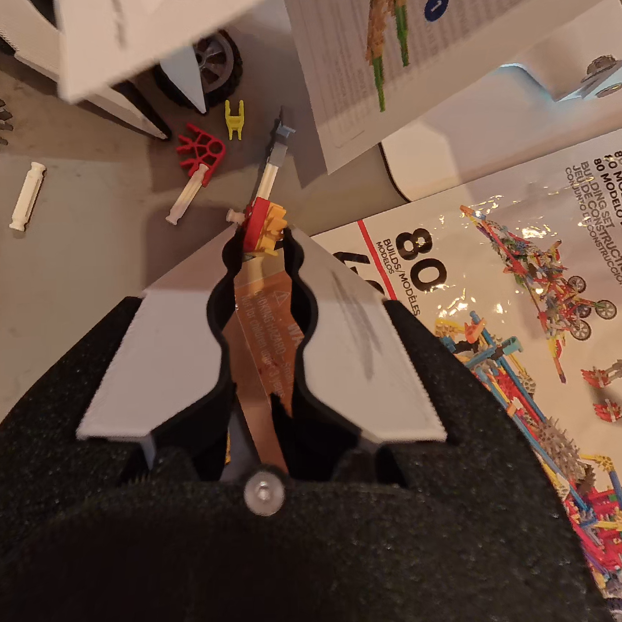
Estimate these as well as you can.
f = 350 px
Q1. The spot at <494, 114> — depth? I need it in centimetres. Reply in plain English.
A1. It's 19.3 cm away.

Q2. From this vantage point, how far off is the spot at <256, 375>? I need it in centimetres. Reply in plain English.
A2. Roughly 16.7 cm.

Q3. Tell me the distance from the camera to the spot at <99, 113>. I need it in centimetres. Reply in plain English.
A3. The spot at <99, 113> sits about 15.2 cm away.

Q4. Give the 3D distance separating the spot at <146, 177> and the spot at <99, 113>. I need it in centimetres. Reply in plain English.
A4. Somewhere around 4.1 cm.

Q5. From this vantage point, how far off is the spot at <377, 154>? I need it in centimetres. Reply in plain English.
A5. About 18.3 cm.

